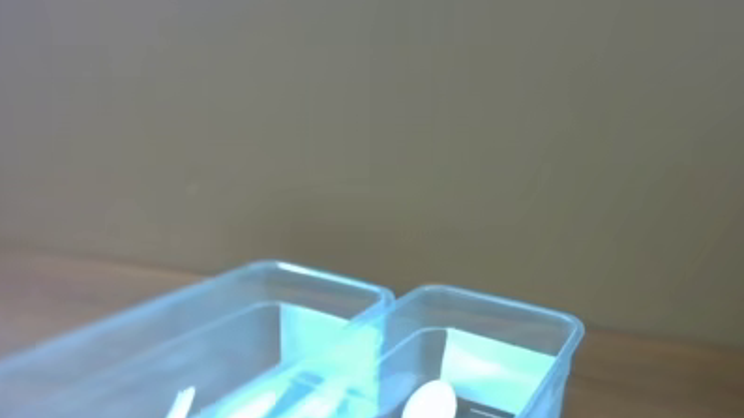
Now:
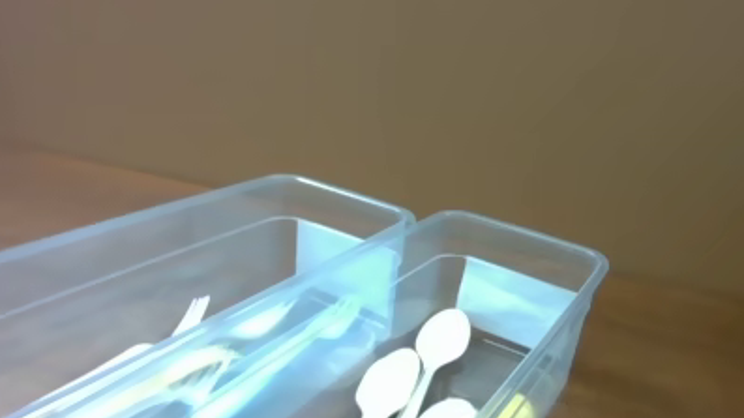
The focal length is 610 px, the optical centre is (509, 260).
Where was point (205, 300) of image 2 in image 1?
[190, 392]
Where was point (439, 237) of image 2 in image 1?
[419, 312]
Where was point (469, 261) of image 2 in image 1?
[450, 333]
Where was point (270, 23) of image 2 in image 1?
[250, 116]
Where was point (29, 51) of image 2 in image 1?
[18, 157]
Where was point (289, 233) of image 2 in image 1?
[274, 319]
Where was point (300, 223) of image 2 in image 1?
[284, 309]
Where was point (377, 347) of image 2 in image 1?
out of view
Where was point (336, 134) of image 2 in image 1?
[318, 216]
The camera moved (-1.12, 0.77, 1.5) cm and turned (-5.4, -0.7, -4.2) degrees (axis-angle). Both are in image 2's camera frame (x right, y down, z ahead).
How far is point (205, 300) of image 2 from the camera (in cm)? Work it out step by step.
Same point in image 1: (190, 392)
Lens distortion: small
Without the rotation = (190, 392) rotated by (5.4, 0.7, 4.2) degrees = (197, 309)
Parallax in y = 309 - 300 = 9 px, too small to triangulate
Depth ≈ 42.9 cm
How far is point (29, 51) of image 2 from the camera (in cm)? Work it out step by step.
Same point in image 1: (18, 157)
Lens distortion: too large to triangulate
Depth ≈ 67.3 cm
